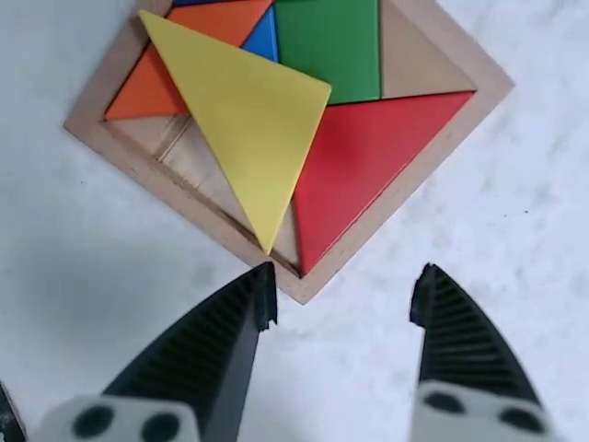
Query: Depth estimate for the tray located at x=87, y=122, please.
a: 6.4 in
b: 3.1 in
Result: a
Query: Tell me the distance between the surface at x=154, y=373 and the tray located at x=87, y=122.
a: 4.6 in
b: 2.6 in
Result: a
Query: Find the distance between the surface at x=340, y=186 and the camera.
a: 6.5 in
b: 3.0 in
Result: a
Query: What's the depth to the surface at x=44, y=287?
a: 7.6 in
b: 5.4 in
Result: a
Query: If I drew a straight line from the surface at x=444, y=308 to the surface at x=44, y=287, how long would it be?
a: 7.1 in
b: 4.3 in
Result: a
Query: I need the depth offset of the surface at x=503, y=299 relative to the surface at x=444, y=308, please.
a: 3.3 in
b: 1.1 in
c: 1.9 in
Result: a
